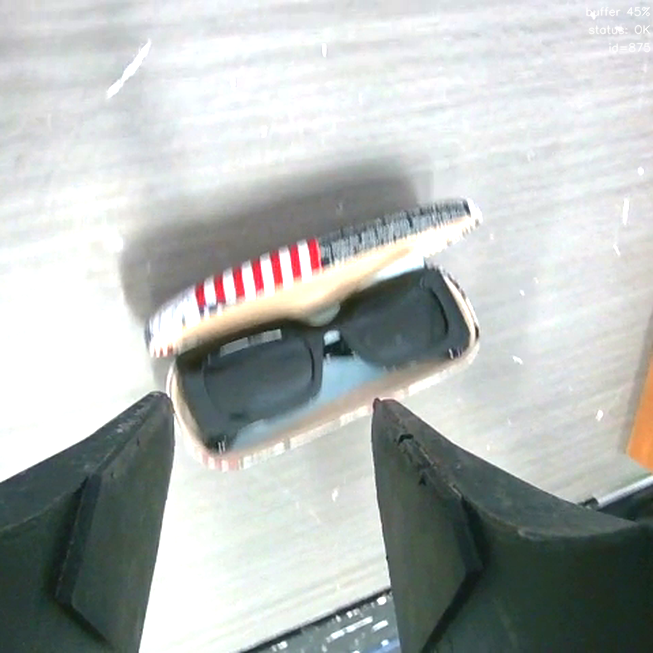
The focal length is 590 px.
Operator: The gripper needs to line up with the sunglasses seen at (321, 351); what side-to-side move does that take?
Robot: 2.3 cm right
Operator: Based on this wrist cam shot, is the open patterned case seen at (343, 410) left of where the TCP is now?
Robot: no
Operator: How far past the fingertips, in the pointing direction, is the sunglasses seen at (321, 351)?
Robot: 9.1 cm
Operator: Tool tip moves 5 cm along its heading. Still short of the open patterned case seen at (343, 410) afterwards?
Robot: yes
